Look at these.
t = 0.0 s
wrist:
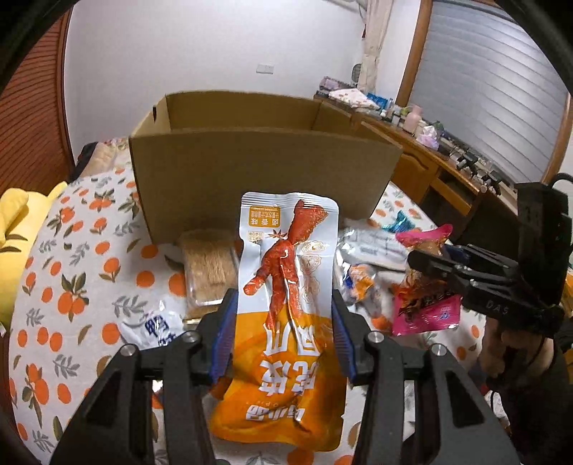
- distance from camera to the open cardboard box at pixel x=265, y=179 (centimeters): 20.5
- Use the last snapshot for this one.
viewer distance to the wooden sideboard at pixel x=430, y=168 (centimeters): 110.0
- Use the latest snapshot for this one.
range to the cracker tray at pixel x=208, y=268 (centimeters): 18.4
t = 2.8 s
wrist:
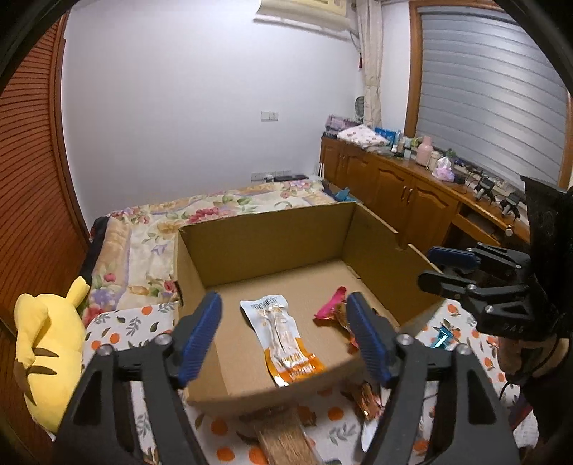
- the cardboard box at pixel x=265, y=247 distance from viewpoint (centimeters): 35.5
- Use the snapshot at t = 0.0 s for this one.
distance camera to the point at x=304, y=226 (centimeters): 13.5
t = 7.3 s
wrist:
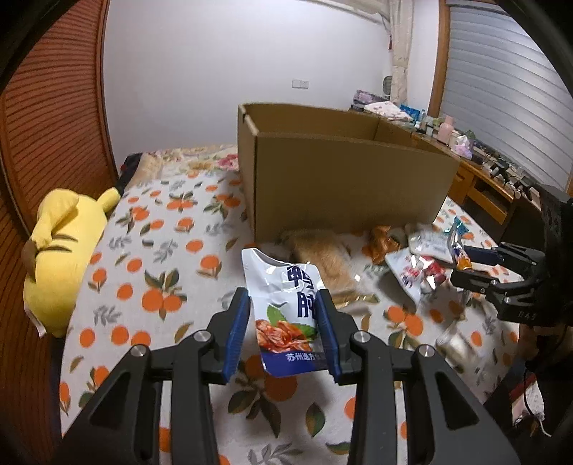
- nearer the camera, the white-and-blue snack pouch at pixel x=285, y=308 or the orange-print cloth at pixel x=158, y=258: white-and-blue snack pouch
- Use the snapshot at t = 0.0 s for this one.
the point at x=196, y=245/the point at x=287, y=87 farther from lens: point at x=287, y=87
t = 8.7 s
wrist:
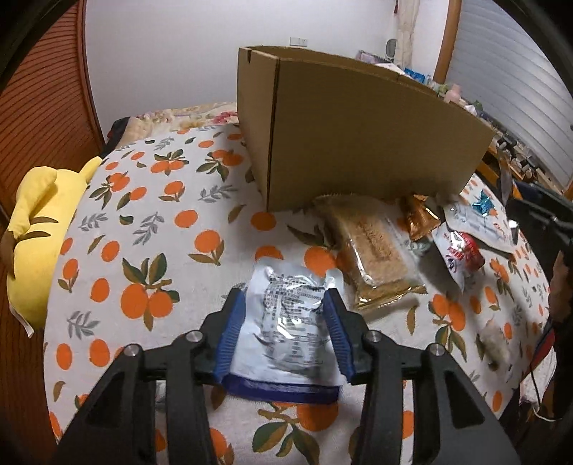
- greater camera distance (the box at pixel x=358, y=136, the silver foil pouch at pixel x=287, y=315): box
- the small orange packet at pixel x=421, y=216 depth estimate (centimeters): 18.4
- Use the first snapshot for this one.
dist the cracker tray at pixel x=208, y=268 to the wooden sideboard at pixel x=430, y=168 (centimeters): 141.2
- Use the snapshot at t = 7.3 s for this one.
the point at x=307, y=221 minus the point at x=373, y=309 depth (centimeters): 5.3
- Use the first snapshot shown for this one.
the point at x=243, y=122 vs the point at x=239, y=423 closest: point at x=239, y=423
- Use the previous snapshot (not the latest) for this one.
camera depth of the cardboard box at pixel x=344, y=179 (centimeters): 21.5
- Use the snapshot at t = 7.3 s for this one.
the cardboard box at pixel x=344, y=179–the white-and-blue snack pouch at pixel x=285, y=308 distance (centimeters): 15.2
